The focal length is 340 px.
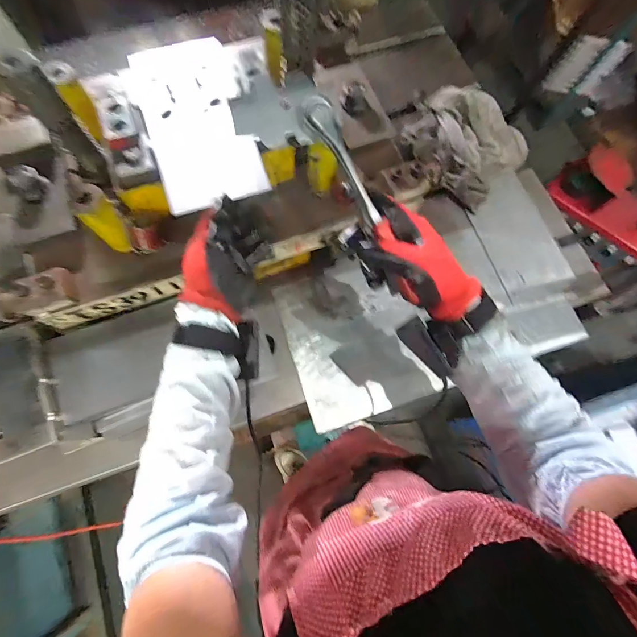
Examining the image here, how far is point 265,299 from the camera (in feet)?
1.909

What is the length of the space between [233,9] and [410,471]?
138.3 cm

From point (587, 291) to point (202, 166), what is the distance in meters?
0.698

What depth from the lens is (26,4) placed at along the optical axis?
1363mm

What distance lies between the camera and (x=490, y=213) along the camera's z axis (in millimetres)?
664

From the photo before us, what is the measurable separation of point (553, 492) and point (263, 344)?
41.4 centimetres

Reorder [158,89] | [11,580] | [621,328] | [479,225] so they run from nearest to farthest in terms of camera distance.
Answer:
[158,89] → [479,225] → [11,580] → [621,328]

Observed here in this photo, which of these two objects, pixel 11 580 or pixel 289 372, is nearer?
pixel 289 372

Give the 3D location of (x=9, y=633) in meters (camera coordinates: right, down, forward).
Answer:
(-0.817, 0.834, 0.841)

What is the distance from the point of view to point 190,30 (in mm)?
1020

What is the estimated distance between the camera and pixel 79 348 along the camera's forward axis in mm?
495

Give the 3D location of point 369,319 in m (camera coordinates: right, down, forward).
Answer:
(0.085, 0.004, 0.580)

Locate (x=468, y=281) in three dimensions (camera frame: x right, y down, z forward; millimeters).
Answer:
(146, -36, 337)

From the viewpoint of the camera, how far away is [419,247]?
0.332 m

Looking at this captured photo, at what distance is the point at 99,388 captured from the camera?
0.510 m

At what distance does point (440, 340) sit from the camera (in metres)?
0.351

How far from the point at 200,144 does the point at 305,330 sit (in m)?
0.316

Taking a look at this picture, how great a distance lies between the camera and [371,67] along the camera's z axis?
0.800 meters

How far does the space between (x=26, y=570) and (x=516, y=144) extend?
1708 millimetres

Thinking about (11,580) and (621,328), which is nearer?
(11,580)

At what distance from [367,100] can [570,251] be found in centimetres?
47.8

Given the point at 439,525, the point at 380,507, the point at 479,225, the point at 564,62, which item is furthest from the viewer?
the point at 564,62

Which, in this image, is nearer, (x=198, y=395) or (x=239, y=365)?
(x=198, y=395)
